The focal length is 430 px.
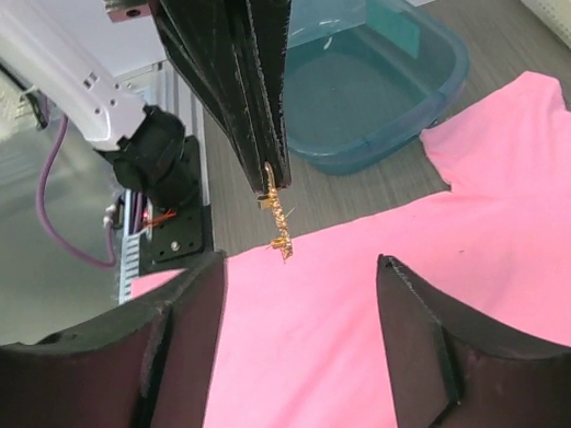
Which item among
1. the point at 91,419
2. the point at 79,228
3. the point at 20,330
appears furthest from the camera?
the point at 79,228

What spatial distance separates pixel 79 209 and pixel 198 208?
203 mm

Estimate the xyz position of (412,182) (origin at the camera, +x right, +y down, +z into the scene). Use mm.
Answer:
(153, -38, 510)

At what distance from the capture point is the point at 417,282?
0.365 feet

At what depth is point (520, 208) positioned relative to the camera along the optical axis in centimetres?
45.2

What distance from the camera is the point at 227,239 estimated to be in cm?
54.4

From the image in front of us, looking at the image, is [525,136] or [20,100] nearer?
[525,136]

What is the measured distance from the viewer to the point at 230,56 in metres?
0.145

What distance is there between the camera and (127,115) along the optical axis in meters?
0.462

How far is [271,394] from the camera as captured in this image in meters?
0.428

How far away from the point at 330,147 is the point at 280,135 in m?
0.310

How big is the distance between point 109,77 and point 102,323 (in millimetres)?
420

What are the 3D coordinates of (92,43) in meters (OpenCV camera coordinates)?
(-0.324, -0.288, 0.731)

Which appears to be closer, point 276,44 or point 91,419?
point 91,419

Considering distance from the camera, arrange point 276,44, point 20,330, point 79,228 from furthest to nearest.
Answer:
point 79,228 > point 20,330 > point 276,44

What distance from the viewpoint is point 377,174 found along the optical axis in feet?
1.738

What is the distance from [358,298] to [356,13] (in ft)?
1.495

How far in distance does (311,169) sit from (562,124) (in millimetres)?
307

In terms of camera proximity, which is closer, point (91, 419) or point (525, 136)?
point (91, 419)

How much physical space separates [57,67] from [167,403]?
15.90 inches

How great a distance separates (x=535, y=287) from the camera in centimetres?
40.8

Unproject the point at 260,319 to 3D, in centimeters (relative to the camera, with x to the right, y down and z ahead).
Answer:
(-2.7, 11.5, 47.4)

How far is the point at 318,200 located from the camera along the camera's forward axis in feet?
1.753
